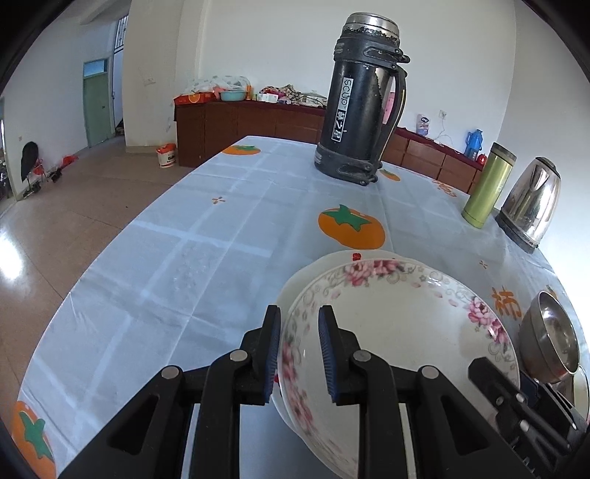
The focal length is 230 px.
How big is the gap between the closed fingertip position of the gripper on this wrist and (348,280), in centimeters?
4.8

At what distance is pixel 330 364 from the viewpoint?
0.250 feet

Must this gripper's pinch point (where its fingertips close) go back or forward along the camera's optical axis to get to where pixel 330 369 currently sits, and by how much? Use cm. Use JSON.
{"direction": "back", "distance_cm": 5.7}

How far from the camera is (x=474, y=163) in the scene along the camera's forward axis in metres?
1.658

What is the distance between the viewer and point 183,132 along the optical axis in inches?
79.04

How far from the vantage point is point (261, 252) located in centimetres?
22.5

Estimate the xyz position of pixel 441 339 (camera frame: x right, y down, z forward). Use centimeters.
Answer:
(11.5, 6.9, 14.5)

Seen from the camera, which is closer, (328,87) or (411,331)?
(411,331)

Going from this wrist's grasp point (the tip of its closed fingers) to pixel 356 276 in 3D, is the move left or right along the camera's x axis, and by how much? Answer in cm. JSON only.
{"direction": "right", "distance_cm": 4.3}

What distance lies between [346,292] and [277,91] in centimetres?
241.1

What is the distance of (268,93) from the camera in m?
1.836

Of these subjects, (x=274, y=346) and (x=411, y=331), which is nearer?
(x=274, y=346)

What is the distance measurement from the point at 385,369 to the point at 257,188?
30.7cm

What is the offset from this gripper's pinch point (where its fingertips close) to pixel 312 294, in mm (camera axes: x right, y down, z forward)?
(9, -10, 6)

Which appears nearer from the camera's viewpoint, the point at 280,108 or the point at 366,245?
the point at 366,245

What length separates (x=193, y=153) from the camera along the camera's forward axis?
216.9cm

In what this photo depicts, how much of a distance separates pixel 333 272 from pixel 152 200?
6.972ft

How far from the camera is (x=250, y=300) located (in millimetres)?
181

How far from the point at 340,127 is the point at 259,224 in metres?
0.230

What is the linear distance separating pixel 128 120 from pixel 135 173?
1294 millimetres

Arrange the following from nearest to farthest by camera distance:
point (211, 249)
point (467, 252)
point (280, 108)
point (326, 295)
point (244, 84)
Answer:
point (326, 295) → point (211, 249) → point (467, 252) → point (280, 108) → point (244, 84)

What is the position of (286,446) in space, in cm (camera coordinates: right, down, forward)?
(-0.7, 11.7, 10.1)

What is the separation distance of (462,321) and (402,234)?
0.543 ft

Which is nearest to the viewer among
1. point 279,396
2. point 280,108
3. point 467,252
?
point 279,396

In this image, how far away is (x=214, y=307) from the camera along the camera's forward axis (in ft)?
0.560

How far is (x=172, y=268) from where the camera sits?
0.633ft

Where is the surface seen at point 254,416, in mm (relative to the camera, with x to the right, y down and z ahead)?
(-27, 102, 114)
